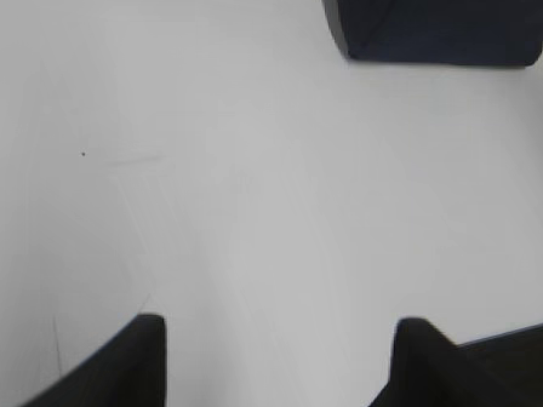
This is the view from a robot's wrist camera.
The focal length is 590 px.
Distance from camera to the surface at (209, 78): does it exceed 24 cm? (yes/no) yes
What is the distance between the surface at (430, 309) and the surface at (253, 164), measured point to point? 13.8 cm
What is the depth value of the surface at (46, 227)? 35.0 cm
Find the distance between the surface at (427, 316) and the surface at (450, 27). 19.4 cm
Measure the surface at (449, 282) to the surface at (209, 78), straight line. 20.3 cm
